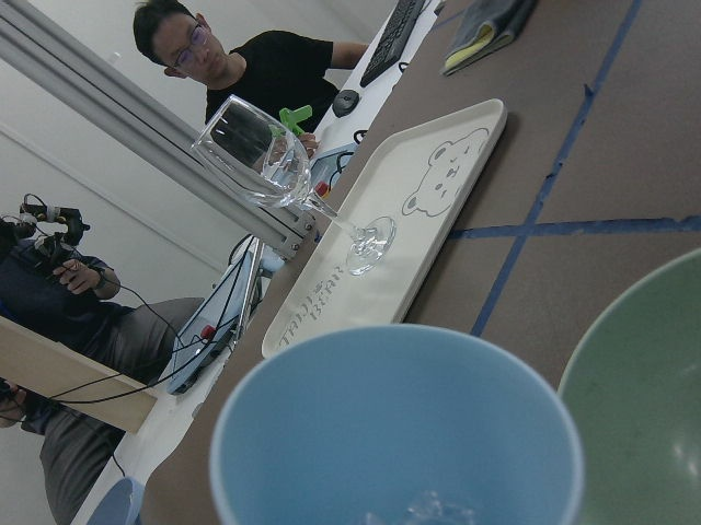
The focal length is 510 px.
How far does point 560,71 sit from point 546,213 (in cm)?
16.7

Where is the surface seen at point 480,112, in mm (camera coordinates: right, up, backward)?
(126, 150, -498)

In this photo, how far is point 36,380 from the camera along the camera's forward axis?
3.520 ft

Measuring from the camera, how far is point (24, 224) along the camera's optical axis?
1103mm

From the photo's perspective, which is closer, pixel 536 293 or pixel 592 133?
pixel 536 293

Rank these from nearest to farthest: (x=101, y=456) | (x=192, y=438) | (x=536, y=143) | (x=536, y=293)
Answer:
(x=536, y=293) → (x=536, y=143) → (x=192, y=438) → (x=101, y=456)

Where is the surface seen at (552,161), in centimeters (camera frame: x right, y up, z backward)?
(15.1, 7.8, -38.3)

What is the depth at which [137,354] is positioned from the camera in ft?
4.681

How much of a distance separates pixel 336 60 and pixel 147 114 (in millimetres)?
1260

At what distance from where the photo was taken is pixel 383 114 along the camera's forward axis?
74.3 cm

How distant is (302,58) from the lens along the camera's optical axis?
1687 millimetres

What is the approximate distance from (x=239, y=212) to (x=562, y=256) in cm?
42.7

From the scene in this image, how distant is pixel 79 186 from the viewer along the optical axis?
7.338ft

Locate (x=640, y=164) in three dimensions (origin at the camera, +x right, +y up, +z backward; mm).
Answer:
(179, 63, -315)

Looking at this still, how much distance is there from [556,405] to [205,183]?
1.776 ft

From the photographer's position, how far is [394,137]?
2.044ft

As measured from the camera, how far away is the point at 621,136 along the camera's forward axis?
1.122 ft

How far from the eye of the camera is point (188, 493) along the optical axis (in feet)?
1.770

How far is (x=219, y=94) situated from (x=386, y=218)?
127.5 centimetres

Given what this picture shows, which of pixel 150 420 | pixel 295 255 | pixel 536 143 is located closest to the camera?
pixel 536 143

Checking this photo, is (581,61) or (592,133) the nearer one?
(592,133)

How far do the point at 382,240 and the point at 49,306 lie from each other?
1.245 meters

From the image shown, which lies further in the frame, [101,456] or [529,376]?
[101,456]
